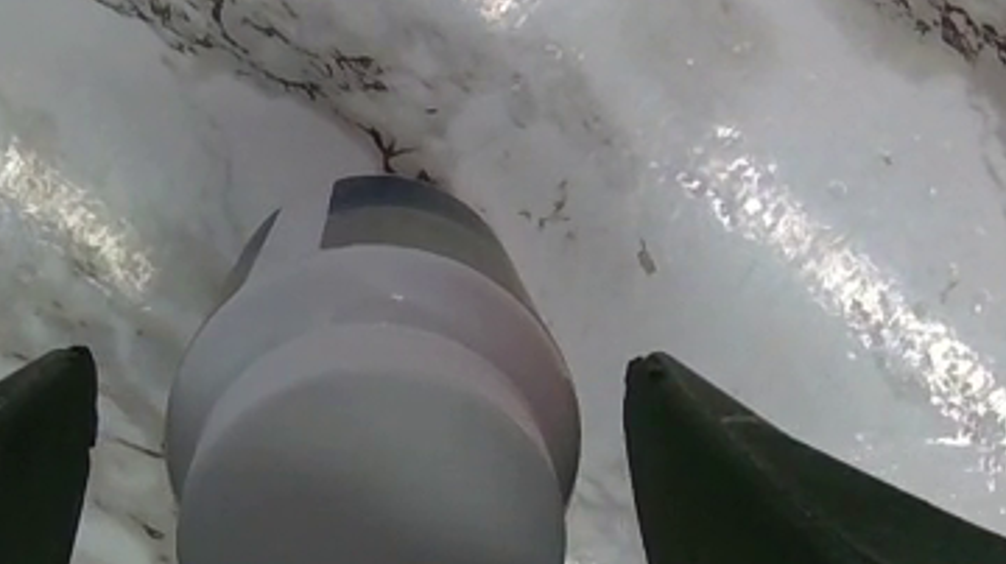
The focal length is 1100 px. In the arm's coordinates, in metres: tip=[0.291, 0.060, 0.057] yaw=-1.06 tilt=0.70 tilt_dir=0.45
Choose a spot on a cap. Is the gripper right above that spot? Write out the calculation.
Cap: at (370, 503)
Going straight down, the gripper lands at: (357, 377)
Error right in the image ≈ 0.000 m
Error up in the image ≈ 0.001 m
Image right, in the arm's axes = (cos(yaw), sin(yaw)) = (cos(-1.06), sin(-1.06)) = (0.489, -0.872)
Image up, in the arm's axes = (-sin(yaw), cos(yaw)) = (0.872, 0.489)
Move = error right * image right + error up * image up = 0.000 * (0.489, -0.872) + 0.001 * (0.872, 0.489) = (0.001, 0.000) m
New position = tip + move = (0.291, 0.060) + (0.001, 0.000) = (0.292, 0.060) m
Length of the move = sqrt(0.001^2 + 0.000^2) = 0.001 m
Lined up (within 0.02 m)? 0.001 < 0.02, so yes
